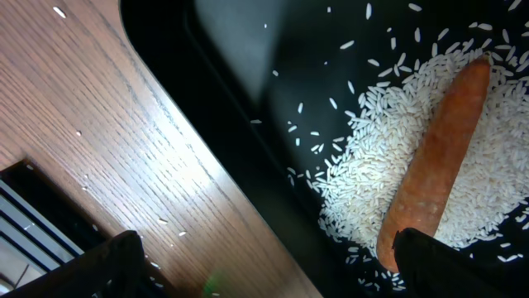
Q1. Which way should the gripper move sideways to get away from the black tray at (210, 50), left or right?
A1. right

Q2. Sideways direction to move the gripper away from the carrot?
A2. left

Q3. In which vertical direction, as seen in the image, should the gripper move to get farther from the black tray at (210, 50)?
A3. down

Q4. If the camera-carrying gripper advances 5 cm, do the fingertips travel past the point even with the black tray at (210, 50)? Reply YES or NO.
A4. NO

Q5. If you start at the black tray at (210, 50) and move toward the carrot in the picture, do you go down or up?
A5. down

